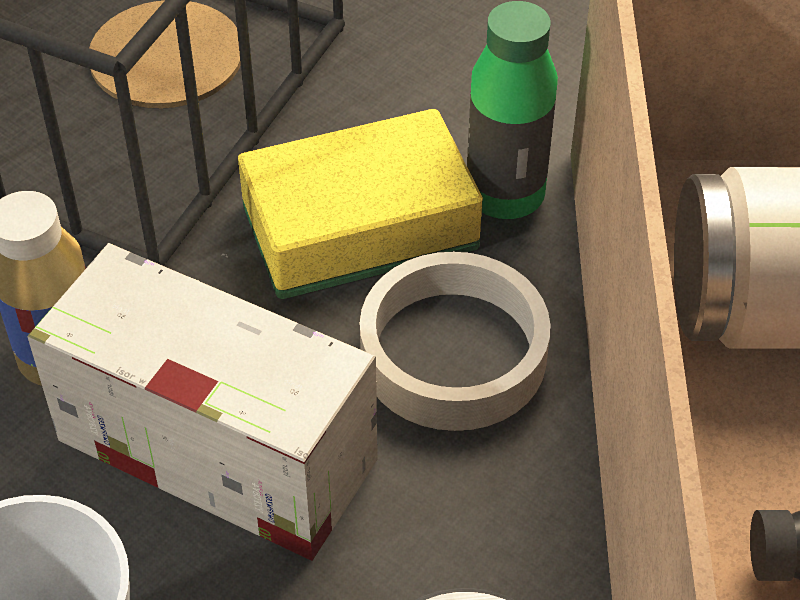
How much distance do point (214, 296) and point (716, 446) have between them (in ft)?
0.80

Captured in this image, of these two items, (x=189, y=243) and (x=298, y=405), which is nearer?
(x=298, y=405)

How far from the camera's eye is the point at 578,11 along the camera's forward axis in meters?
0.92

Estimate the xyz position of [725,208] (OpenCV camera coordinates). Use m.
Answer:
(0.148, -0.042, 0.701)

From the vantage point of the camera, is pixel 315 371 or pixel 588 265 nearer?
pixel 315 371

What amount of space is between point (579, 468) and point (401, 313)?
12.4 cm

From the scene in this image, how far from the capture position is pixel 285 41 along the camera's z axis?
0.90m

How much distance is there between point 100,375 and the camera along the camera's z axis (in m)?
0.65

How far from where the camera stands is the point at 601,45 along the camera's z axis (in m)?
0.71

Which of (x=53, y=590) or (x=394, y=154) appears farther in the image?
(x=394, y=154)

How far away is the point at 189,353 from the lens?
2.144ft

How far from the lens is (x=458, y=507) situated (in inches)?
27.54

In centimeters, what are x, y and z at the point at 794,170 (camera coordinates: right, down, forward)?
(18.4, -6.1, 71.9)

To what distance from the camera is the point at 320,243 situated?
2.471 feet

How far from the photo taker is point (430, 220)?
2.518 feet

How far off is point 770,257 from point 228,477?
0.854ft

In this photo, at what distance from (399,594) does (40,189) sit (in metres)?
0.31
